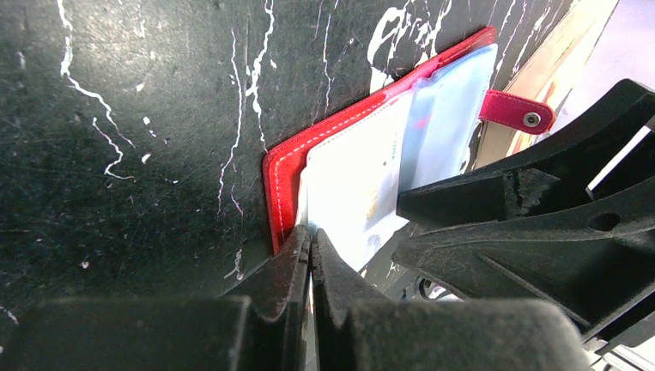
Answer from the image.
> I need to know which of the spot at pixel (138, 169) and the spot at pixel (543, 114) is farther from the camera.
The spot at pixel (543, 114) is deeper.
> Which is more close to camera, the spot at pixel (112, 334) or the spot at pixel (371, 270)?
It looks like the spot at pixel (112, 334) is nearer.
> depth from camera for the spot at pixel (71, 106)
The spot at pixel (71, 106) sits about 2.7 inches away.
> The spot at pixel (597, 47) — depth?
The camera is 21.2 inches from the spot at pixel (597, 47).
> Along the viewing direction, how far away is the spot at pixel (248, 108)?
Somewhere near 4.0 inches.
